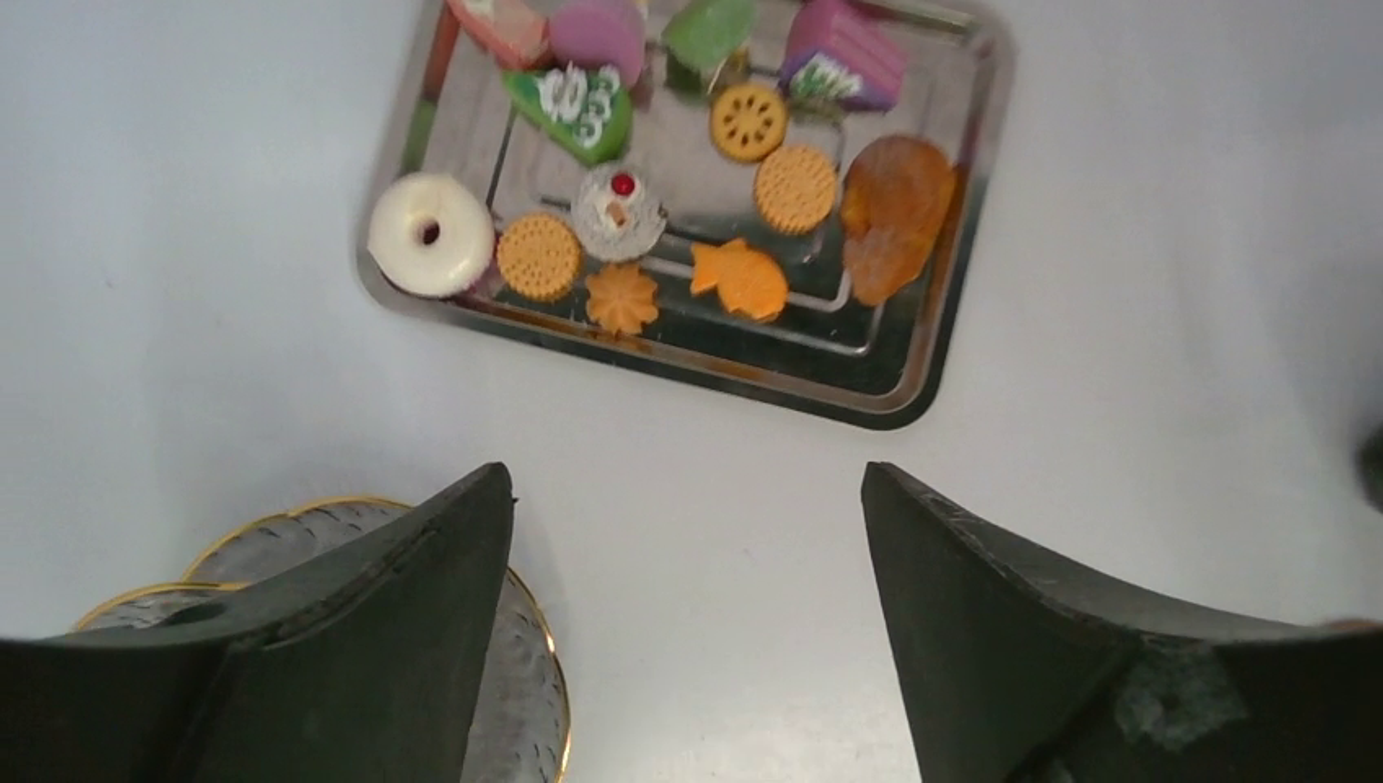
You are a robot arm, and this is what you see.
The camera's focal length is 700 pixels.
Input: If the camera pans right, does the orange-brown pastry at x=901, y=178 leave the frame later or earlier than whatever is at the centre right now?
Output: later
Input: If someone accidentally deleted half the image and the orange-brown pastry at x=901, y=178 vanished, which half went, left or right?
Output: right
